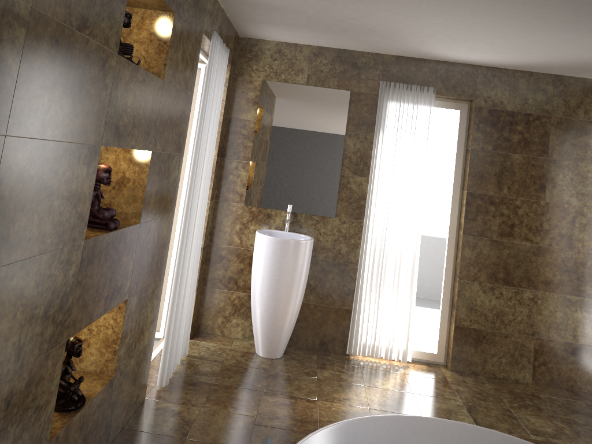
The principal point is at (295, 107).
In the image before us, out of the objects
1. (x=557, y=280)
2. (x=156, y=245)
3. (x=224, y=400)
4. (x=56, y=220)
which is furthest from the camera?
(x=557, y=280)

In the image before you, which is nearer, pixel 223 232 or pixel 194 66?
pixel 194 66

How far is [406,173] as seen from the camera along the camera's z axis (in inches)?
164

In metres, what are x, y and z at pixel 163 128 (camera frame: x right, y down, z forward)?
(-0.69, 0.11, 2.62)

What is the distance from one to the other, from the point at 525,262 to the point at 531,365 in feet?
2.59

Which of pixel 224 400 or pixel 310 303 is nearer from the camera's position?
pixel 224 400

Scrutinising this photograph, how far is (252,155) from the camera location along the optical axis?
4.24 m

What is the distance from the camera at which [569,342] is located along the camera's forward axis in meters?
3.96

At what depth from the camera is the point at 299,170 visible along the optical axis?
13.8 ft

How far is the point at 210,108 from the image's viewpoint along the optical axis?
3406 millimetres

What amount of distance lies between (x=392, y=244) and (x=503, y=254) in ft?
2.95

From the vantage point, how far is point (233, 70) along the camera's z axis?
4287 mm

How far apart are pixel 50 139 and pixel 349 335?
3226mm

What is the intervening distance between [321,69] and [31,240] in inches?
121

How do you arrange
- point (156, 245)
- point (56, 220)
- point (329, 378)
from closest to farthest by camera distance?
1. point (56, 220)
2. point (156, 245)
3. point (329, 378)

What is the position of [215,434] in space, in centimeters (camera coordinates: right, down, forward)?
(-42, 172, 263)

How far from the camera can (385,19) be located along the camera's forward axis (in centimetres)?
338

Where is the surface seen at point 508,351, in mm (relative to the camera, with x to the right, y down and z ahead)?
(1689, 1945, 3972)

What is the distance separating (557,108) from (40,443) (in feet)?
13.4

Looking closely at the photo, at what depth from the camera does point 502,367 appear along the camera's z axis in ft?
13.0

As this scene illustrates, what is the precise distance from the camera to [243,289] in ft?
13.5

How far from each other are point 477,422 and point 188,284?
2053 mm
